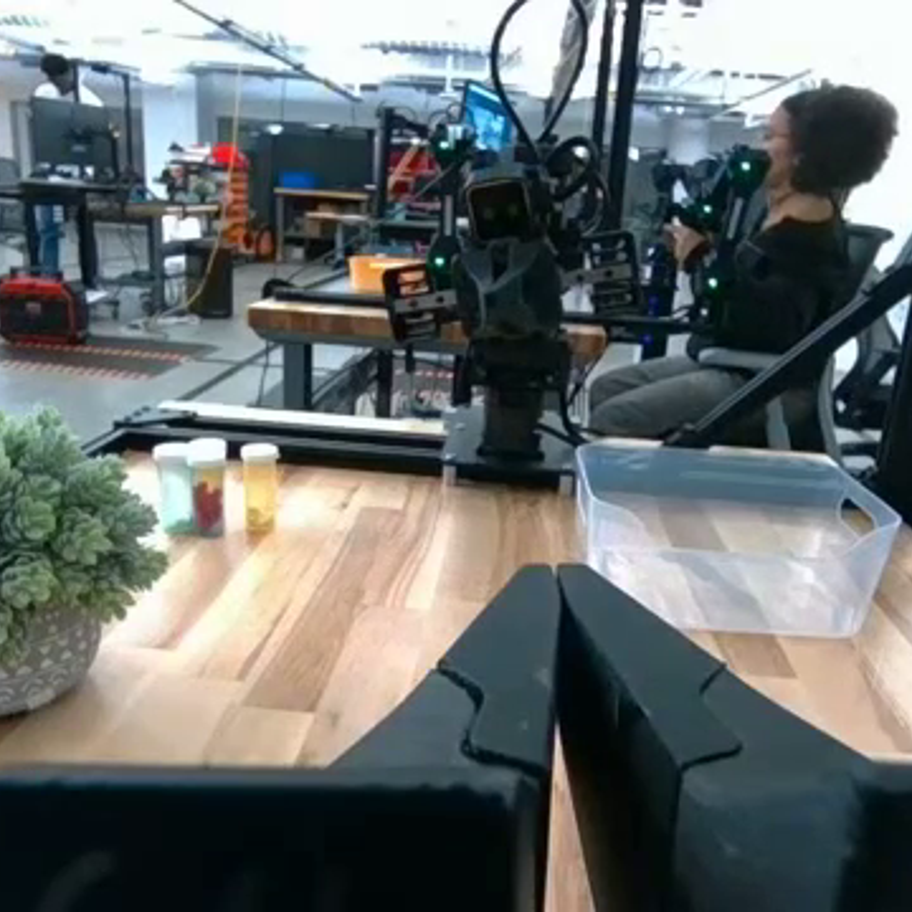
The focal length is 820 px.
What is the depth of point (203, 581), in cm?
52.8
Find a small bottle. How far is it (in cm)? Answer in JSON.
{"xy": [259, 454], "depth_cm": 61.2}
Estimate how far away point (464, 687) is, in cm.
7.0
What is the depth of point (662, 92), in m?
4.230
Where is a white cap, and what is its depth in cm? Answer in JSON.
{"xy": [209, 452], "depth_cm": 58.9}
